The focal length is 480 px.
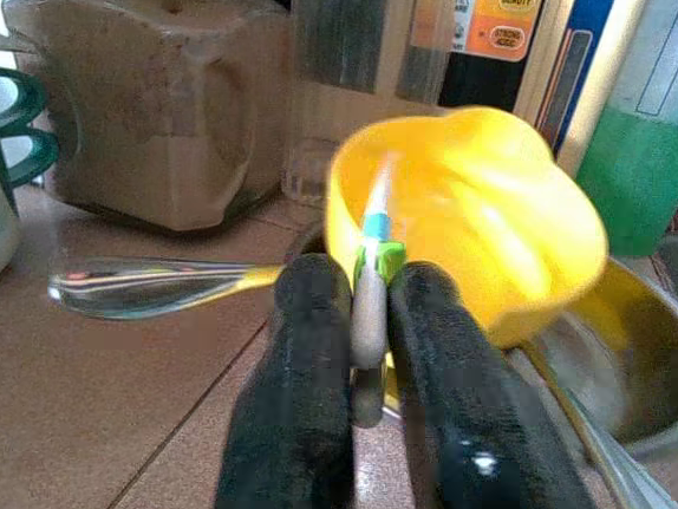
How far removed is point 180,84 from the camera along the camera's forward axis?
212mm

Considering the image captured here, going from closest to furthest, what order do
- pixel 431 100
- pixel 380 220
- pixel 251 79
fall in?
pixel 380 220 → pixel 251 79 → pixel 431 100

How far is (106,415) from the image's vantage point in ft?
0.530

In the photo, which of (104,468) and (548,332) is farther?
(548,332)

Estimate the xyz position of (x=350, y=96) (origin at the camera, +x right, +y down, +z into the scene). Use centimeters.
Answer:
(0.7, -10.5, 31.4)

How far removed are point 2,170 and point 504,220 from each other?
22.6 centimetres

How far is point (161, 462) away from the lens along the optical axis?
149 mm

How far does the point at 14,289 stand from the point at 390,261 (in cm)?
18.9

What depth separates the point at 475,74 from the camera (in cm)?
28.7

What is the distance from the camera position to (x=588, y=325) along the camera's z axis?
225 mm

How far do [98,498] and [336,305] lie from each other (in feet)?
0.361

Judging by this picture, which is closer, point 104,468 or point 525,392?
point 525,392

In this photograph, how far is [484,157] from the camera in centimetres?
23.2

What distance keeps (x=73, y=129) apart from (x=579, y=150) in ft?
0.933

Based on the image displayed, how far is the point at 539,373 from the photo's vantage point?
0.188 m

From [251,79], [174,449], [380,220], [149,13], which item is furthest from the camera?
[251,79]

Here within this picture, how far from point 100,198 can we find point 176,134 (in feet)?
0.222

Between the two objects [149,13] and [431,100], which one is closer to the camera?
[149,13]

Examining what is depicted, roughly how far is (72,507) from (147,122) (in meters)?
0.161

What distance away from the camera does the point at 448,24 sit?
0.916 feet

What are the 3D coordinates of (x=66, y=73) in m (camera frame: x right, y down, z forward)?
(-0.127, -0.084, 0.218)

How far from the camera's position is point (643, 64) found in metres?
0.255

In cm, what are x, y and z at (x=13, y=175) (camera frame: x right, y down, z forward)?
(-15.1, -3.7, 21.6)
